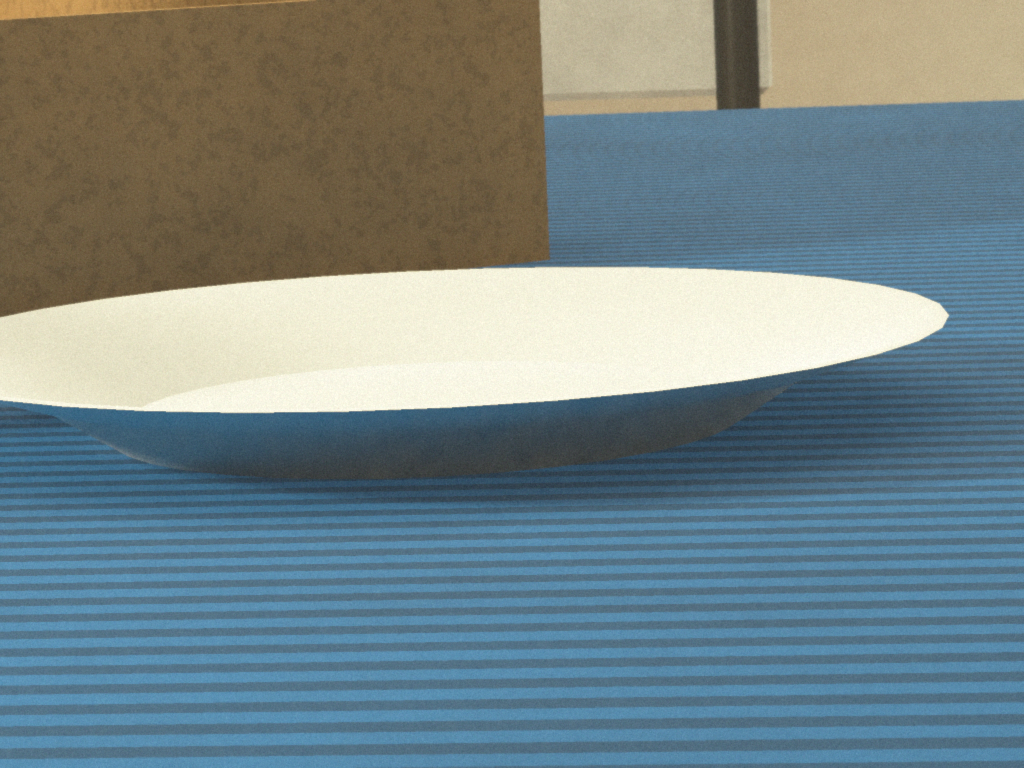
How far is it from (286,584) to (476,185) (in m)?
0.425

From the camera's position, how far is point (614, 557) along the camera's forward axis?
55.5 centimetres

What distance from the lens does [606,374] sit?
72.5 centimetres

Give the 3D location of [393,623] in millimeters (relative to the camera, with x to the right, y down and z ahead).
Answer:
(-17, 35, 514)

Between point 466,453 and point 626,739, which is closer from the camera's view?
point 626,739

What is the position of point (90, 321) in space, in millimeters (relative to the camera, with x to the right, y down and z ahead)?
(-89, -13, 750)

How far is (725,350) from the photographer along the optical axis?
0.725 meters

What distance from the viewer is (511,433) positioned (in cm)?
62.2

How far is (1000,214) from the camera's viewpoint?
3.426 feet

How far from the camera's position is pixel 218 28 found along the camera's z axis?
3.006 feet

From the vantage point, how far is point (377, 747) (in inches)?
17.38

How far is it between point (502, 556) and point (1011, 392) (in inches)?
7.04

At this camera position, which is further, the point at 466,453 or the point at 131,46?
the point at 131,46

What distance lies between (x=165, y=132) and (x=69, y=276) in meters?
0.045

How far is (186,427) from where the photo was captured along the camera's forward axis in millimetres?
620

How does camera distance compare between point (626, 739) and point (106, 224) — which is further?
point (106, 224)

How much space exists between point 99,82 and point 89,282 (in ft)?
0.168
